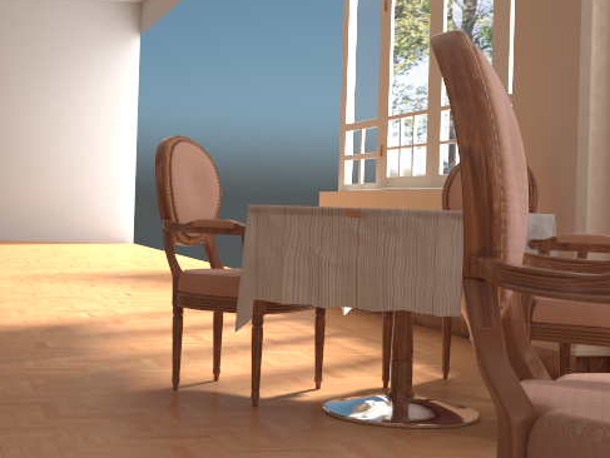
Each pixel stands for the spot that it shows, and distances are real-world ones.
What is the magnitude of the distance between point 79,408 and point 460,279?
4.25 feet

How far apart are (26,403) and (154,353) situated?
1.36 m

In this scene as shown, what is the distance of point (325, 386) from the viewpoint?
4247 mm

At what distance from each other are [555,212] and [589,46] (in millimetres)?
668

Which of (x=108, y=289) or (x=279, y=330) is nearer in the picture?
(x=279, y=330)

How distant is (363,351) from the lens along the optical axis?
17.5 ft

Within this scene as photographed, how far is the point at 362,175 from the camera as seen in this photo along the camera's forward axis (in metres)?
8.03

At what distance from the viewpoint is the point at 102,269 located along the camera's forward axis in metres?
10.9

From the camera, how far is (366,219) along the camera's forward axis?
3.38 m

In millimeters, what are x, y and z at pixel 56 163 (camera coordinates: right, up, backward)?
(-4038, 1069, -17846)

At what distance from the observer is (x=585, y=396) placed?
152cm

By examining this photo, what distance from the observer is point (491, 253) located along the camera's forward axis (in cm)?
143

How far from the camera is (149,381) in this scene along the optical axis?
4186mm

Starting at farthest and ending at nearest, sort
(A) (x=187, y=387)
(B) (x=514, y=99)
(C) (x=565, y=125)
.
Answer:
1. (B) (x=514, y=99)
2. (C) (x=565, y=125)
3. (A) (x=187, y=387)

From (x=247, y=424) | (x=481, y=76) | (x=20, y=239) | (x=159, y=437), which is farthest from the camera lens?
(x=20, y=239)

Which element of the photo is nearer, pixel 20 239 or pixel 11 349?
pixel 11 349

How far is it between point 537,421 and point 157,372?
124 inches

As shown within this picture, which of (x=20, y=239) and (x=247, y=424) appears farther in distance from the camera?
(x=20, y=239)

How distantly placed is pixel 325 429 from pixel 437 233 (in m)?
0.69

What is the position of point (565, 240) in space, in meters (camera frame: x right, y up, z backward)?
(0.75, -0.03, -3.25)

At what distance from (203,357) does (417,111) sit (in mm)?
2806

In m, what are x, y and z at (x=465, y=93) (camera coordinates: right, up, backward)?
(0.20, 0.17, -1.42)

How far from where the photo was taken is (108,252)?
48.5 feet
